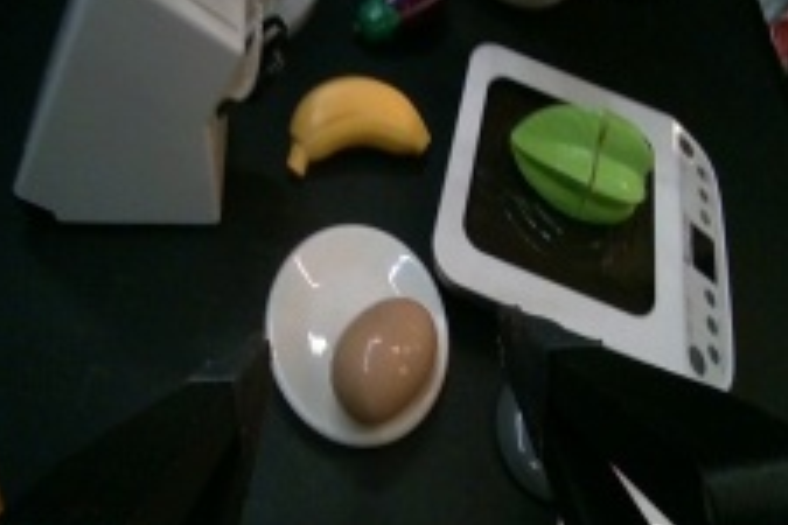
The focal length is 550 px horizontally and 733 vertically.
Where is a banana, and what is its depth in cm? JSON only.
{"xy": [337, 113], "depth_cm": 34.4}
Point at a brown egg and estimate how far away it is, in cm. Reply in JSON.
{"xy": [386, 355], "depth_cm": 26.4}
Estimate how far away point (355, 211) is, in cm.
34.1
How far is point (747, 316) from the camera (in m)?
0.346
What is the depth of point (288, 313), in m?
0.298
